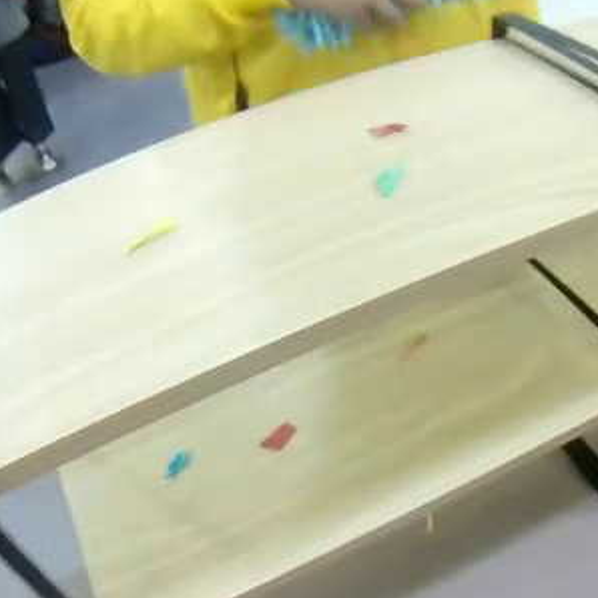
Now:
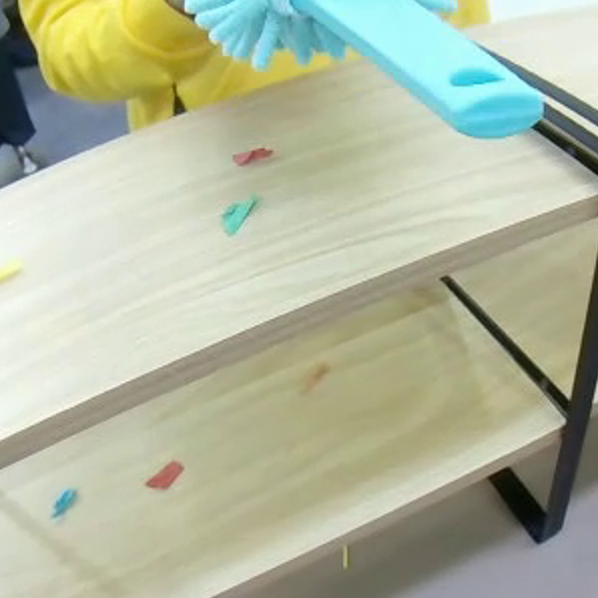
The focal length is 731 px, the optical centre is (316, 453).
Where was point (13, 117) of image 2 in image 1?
[32, 114]
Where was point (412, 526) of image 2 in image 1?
[492, 492]
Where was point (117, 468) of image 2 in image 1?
[227, 431]
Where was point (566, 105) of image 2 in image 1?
out of view
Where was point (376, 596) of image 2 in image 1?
[462, 559]
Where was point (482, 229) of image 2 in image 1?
out of view
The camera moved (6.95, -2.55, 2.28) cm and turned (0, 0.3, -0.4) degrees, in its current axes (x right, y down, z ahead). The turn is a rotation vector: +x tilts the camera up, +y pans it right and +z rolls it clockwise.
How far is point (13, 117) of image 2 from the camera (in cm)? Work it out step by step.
Same point in image 1: (32, 114)
Lens distortion: too large to triangulate
Depth ~ 261.6 cm
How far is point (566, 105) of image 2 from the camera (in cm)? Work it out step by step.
Same point in image 1: out of view, so can't triangulate
Depth ~ 31.8 cm
